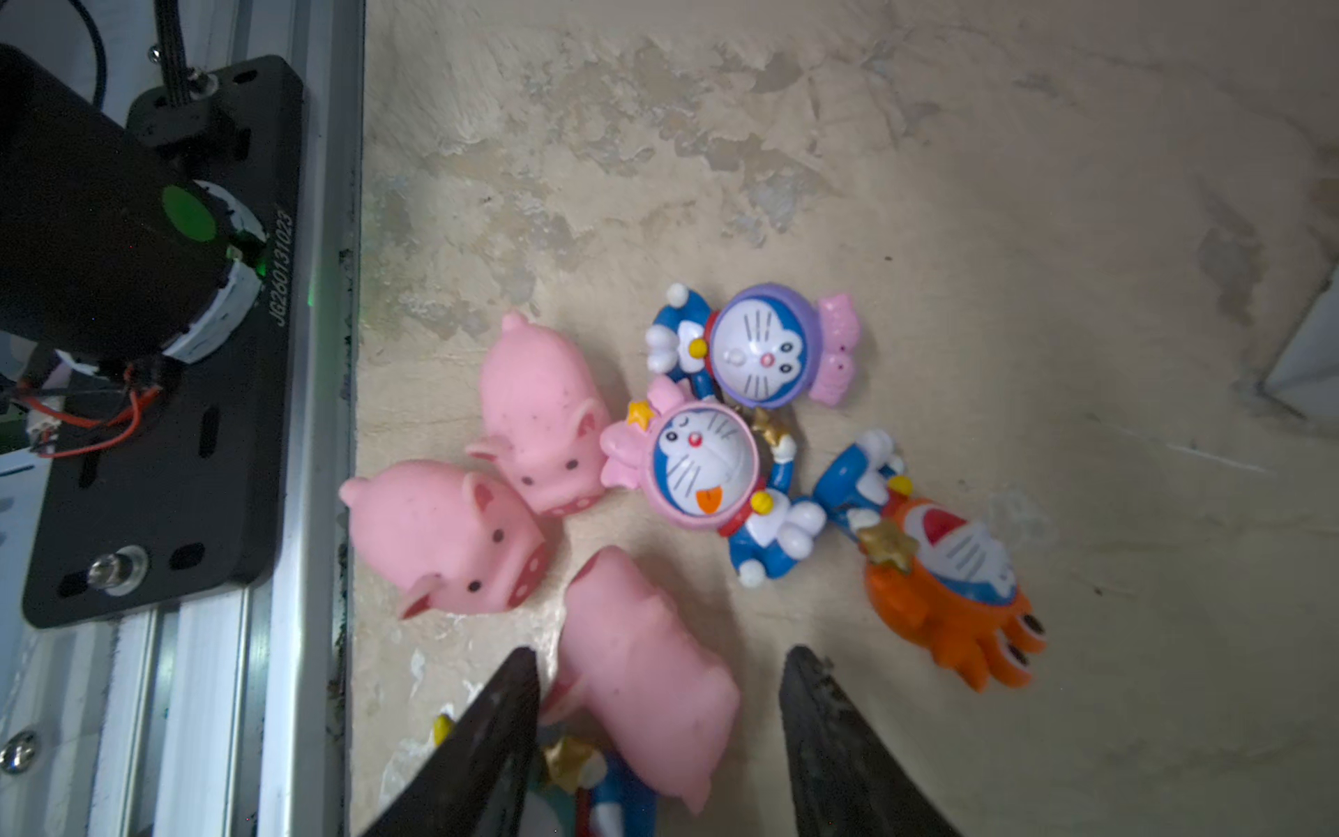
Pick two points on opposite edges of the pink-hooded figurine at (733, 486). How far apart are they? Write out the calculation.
Real size ≈ 5.0 cm
Edges: (628, 409), (813, 544)
Apparent size = √((813 - 628)² + (544 - 409)²) = 229 px
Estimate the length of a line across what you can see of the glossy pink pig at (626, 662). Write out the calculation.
Real size ≈ 3.9 cm
Edges: (563, 623), (732, 729)
Apparent size = √((732 - 563)² + (729 - 623)²) = 199 px
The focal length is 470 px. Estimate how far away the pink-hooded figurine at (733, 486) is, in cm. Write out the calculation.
Depth = focal length × real size / apparent size = 470 × 5.0 / 229 = 10.3 cm
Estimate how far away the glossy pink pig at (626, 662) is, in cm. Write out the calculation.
Depth = focal length × real size / apparent size = 470 × 3.9 / 199 = 9.2 cm
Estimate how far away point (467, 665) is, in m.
0.124
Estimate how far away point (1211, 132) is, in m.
0.139
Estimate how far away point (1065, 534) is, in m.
0.114
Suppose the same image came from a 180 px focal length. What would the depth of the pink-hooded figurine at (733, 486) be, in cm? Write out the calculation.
Depth = focal length × real size / apparent size = 180 × 5.0 / 229 = 3.9 cm
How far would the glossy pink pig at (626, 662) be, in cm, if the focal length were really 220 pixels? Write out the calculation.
Depth = focal length × real size / apparent size = 220 × 3.9 / 199 = 4.3 cm
